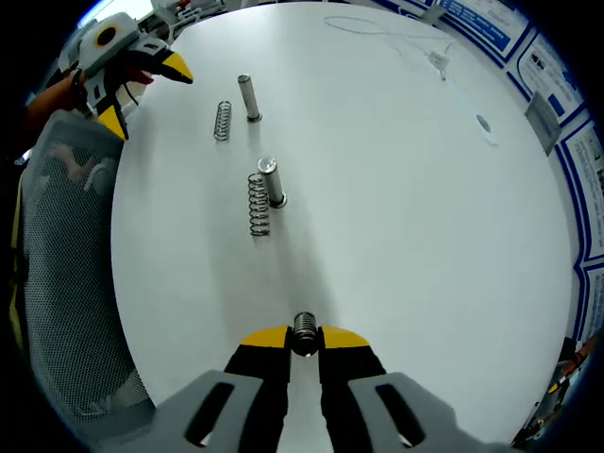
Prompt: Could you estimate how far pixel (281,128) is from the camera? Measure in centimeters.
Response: 18.0 cm

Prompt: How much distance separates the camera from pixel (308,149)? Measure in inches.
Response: 6.9 in

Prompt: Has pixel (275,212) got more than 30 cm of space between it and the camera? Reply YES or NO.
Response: NO

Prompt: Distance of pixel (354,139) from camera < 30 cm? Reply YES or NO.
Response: YES

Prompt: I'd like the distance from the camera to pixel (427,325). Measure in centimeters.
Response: 14.7 cm

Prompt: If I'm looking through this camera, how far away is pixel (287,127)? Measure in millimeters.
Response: 180 mm

